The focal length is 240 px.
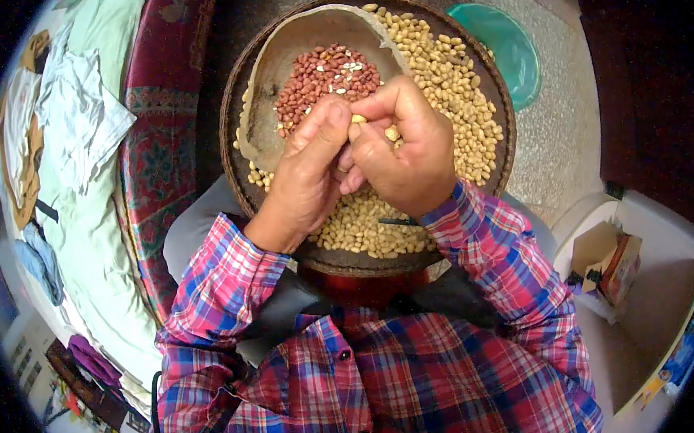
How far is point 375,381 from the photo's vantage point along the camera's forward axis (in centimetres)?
19.7

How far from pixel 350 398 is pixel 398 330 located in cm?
12.6

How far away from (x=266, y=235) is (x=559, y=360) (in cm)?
31.6

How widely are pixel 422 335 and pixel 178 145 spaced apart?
45.6cm

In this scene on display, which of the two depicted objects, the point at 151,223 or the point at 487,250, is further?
the point at 151,223

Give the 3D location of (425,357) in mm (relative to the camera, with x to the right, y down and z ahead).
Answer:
(82, 148, 213)

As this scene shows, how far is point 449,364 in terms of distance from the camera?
19.5 cm

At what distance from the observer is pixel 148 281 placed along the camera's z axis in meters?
0.27

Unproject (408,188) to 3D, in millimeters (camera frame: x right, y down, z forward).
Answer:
(43, -20, 166)

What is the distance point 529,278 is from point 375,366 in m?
0.18

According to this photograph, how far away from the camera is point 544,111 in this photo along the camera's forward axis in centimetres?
58.0

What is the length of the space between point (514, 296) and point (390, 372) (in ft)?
0.49

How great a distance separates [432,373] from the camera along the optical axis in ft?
0.60

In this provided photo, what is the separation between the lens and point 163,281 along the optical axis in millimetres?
294

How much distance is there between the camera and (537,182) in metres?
0.68

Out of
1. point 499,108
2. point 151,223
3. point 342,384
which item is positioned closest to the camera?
point 342,384

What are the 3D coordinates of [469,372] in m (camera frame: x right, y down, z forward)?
(0.119, 0.152, 0.178)

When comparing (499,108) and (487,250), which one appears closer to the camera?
(487,250)

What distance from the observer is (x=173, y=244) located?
0.26m

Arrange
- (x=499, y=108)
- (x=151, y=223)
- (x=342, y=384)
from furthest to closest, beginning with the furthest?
1. (x=499, y=108)
2. (x=151, y=223)
3. (x=342, y=384)

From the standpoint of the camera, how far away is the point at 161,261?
0.953 ft

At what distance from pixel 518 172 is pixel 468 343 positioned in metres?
0.71
